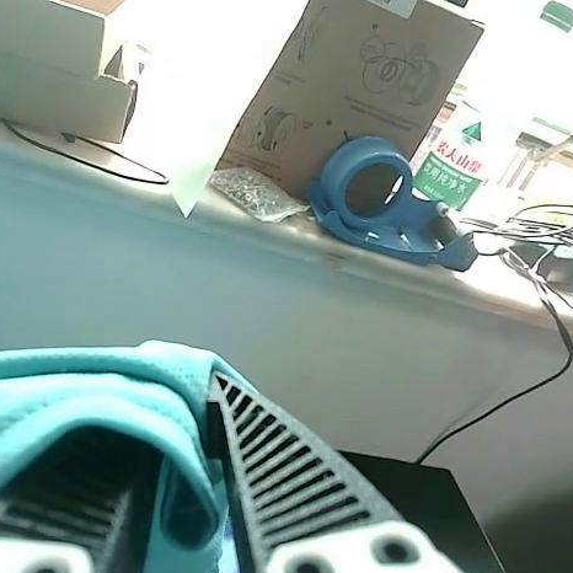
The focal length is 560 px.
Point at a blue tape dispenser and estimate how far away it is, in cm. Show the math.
Position in the image: (412, 228)
Opposite edges: (331, 156), (426, 263)
Apparent span = √((426 - 331)² + (263 - 156)²) = 143 px
Physical span ≈ 13.2 cm
Depth = focal length · physical span / apparent span = 560 · 13.2 / 143 = 51.7 cm
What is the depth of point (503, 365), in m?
0.58
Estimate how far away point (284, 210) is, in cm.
47.9
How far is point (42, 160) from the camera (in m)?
0.44
